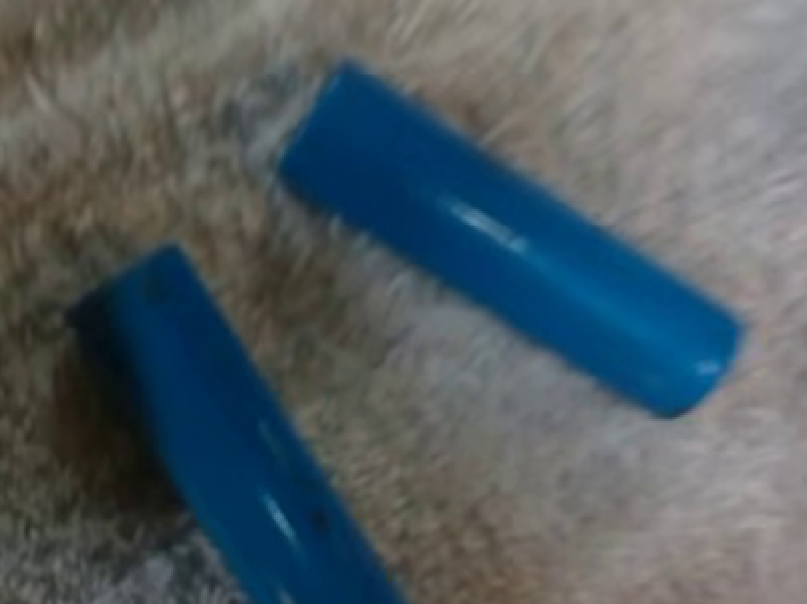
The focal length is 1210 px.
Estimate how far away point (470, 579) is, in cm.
17.5
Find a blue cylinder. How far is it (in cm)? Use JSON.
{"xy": [374, 159], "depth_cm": 15.6}
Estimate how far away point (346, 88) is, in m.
0.15
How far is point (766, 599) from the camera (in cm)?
18.0
